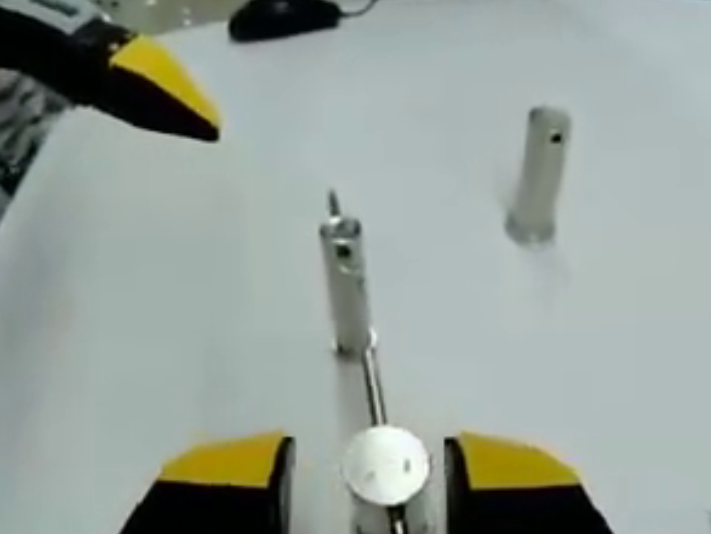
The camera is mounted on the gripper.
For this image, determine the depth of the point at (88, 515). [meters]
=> around 0.157 m
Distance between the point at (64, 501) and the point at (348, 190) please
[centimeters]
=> around 20.8 cm
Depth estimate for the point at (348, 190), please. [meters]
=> around 0.279 m
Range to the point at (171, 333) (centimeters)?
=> around 21.7 cm
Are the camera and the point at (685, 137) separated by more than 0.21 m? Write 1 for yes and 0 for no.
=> 1
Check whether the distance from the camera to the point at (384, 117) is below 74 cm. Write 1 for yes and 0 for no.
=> 1
